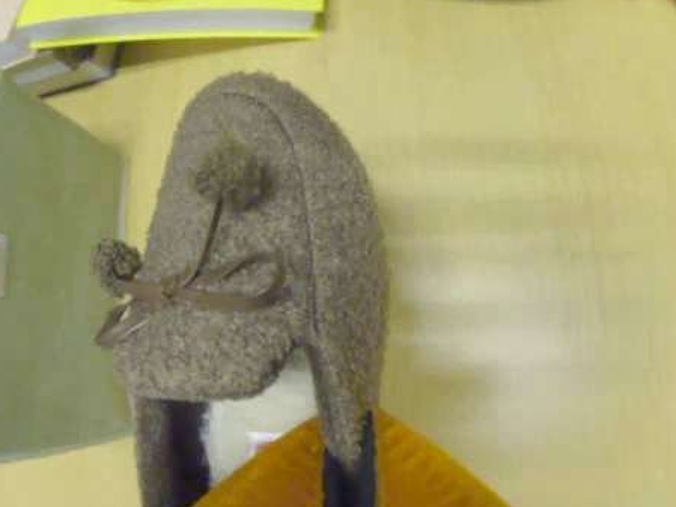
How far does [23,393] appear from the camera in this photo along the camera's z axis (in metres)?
0.24

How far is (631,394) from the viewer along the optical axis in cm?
28.9

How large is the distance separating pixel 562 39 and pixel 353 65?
0.19 metres

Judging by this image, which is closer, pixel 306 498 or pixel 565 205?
pixel 306 498

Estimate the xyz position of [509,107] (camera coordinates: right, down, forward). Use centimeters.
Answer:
(13.6, -13.2, 35.9)

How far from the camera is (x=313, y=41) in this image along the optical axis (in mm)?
411

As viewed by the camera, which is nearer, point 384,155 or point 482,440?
point 482,440

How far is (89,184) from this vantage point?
13.95 inches

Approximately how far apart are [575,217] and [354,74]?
0.736 ft

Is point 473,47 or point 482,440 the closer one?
point 482,440

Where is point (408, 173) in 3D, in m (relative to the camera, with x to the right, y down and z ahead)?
(0.053, -0.068, 0.362)

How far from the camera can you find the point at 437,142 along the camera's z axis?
0.36 m

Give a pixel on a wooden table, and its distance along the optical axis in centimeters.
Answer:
(615, 277), 31.2 centimeters

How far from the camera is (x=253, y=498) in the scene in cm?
10.0

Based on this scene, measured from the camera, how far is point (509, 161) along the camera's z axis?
1.143 ft

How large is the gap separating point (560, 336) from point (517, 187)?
127mm

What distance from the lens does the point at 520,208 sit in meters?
0.34

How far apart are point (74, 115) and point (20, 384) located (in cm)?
33.7
